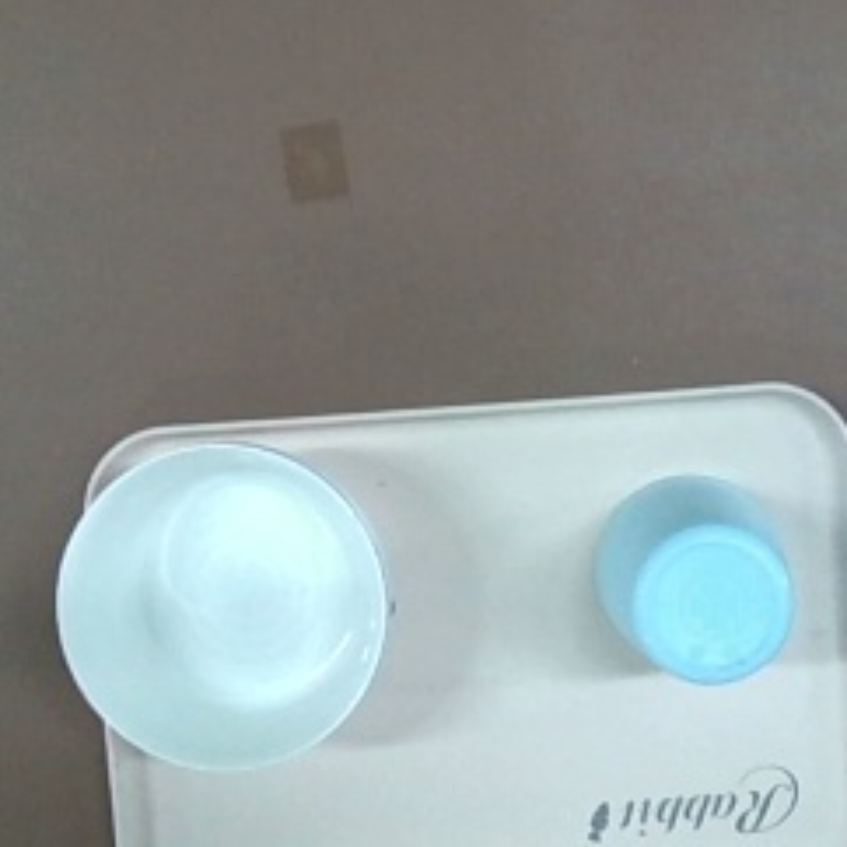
Which side of centre would the white bowl seen at (218, 603) appear on in a copy of this photo wrongly mirrored left-to-right once, left or right?
Right.
After a pan to centre the white bowl seen at (218, 603) that stops halfway, on which side of centre does the white bowl seen at (218, 603) remain, right or left?
Left.
